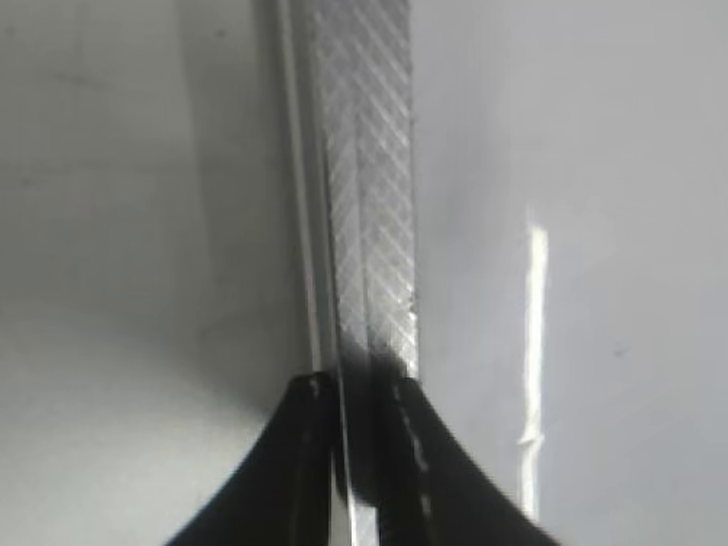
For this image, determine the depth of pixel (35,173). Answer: 9.3 cm
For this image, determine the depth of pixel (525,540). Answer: 7.6 cm
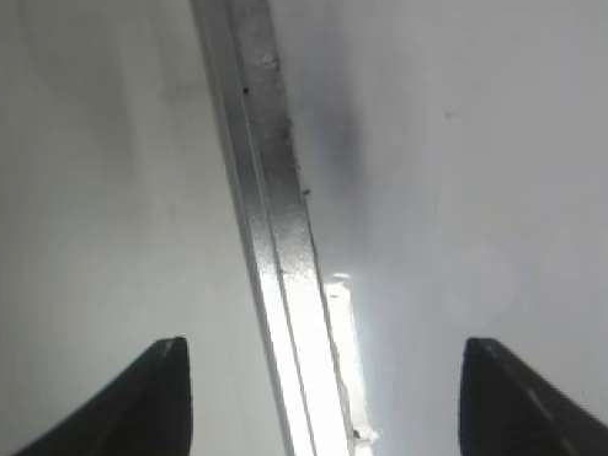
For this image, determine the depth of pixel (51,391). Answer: 17.5 cm
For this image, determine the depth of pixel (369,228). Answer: 17.3 cm
